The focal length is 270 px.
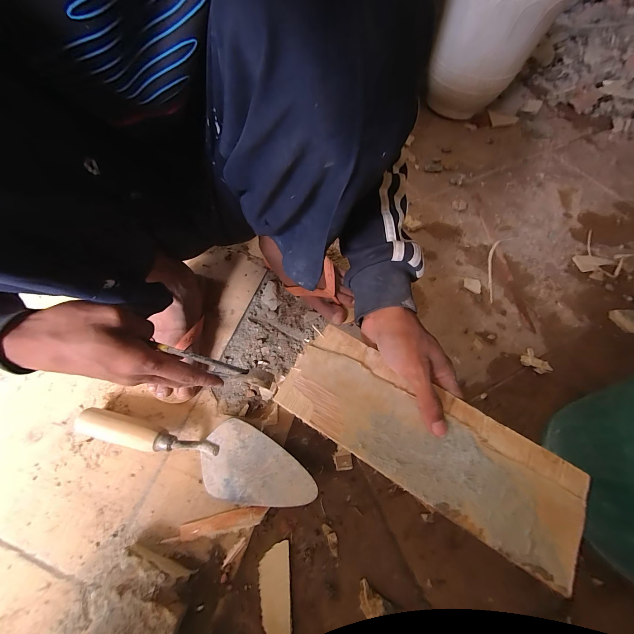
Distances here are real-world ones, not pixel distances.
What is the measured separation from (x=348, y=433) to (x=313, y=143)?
0.683 feet

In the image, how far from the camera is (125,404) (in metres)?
0.396

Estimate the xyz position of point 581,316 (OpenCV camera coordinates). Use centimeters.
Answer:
(45.1, 0.0, 45.5)

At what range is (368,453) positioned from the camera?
0.715 feet

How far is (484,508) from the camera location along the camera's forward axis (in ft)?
0.683

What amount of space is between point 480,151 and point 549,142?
0.194 metres

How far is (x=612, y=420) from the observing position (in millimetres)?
263

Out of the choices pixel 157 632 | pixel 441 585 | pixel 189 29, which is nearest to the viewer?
pixel 189 29

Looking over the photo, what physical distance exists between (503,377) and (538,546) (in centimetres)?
24.5

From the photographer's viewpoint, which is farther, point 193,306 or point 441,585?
point 193,306

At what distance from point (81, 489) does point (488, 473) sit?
1.555ft

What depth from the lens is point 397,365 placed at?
23.0 cm

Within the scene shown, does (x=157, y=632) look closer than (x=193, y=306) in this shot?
Yes

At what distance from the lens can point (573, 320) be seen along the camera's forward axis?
450 mm

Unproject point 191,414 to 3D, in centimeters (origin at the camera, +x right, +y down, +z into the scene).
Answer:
(-18.4, 14.2, 39.0)

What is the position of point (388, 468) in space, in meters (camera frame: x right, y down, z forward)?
(0.058, 0.122, 0.215)

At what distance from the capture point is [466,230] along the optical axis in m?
0.556

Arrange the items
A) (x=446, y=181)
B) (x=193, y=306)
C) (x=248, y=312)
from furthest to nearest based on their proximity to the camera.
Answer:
(x=446, y=181)
(x=248, y=312)
(x=193, y=306)

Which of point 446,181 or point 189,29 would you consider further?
point 446,181

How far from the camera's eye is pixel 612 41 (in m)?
0.882

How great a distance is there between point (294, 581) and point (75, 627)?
23.7 cm

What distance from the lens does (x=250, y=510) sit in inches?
13.09

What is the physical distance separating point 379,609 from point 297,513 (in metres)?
0.125
